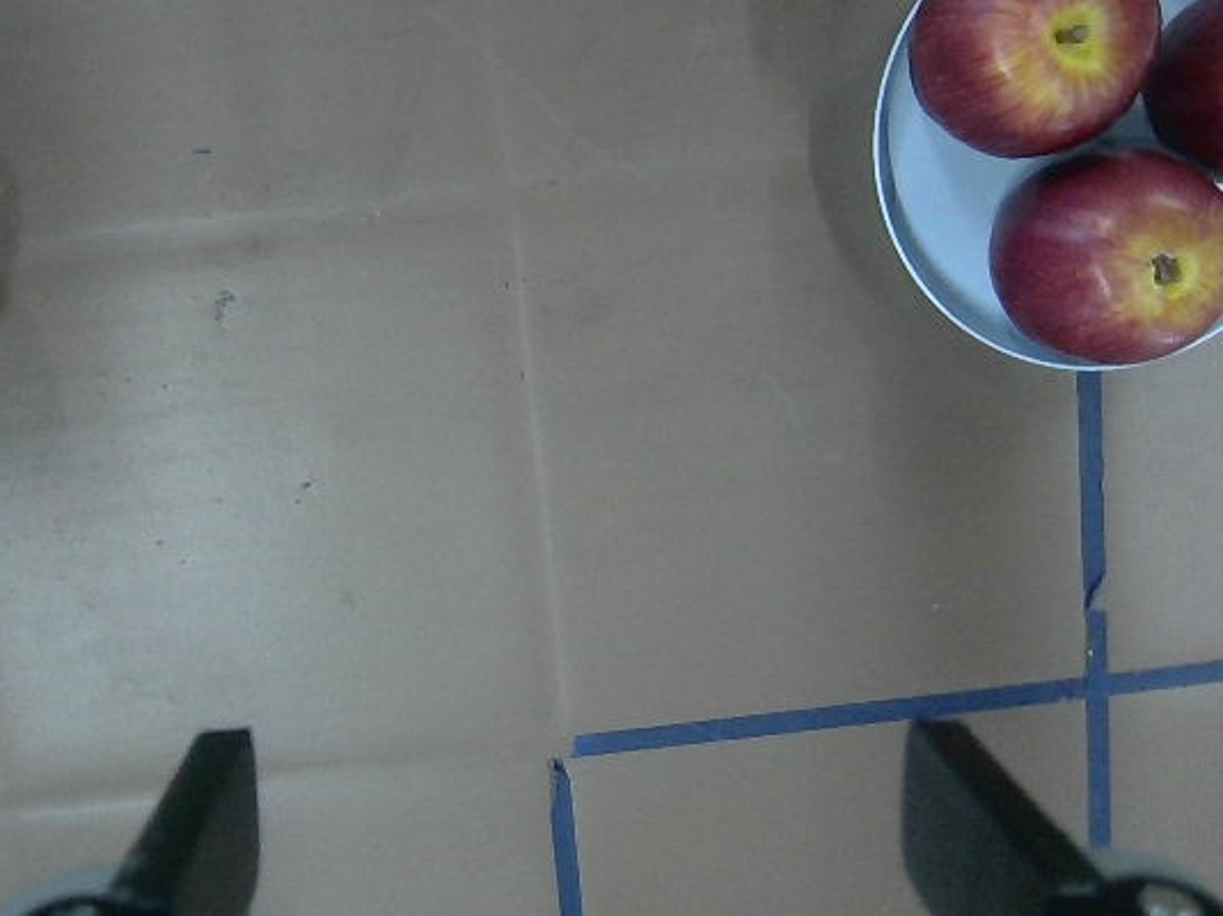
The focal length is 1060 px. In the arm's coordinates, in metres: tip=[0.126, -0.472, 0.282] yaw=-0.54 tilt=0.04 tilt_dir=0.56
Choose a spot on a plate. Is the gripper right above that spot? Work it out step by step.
Plate: at (940, 188)
Spot straight below the gripper: (518, 461)
Offset right in the image ≈ 0.169 m
Offset up in the image ≈ 0.106 m
Image right, in the arm's axes = (cos(yaw), sin(yaw)) = (cos(-0.54), sin(-0.54)) = (0.858, -0.514)
Image up, in the arm's axes = (-sin(yaw), cos(yaw)) = (0.514, 0.858)
Move = offset right * image right + offset up * image up = 0.169 * (0.858, -0.514) + 0.106 * (0.514, 0.858) = (0.199, 0.004) m
Target = tip + move = (0.126, -0.472) + (0.199, 0.004) = (0.325, -0.468) m
Length of the move = sqrt(0.199^2 + 0.004^2) = 0.199 m
Lined up (within 0.02 m)? 0.199 >= 0.02, so no
